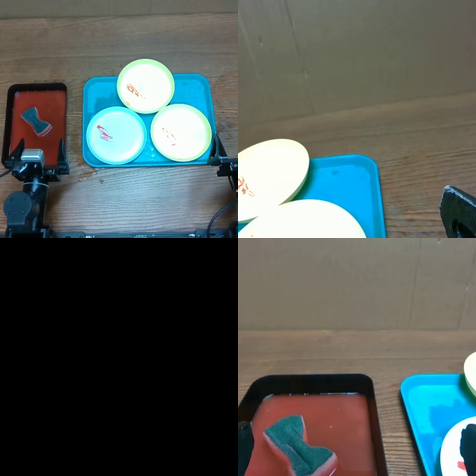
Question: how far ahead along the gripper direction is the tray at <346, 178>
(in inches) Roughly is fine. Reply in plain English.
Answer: About 9 inches along the axis.

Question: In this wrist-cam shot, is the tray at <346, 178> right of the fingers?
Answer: yes

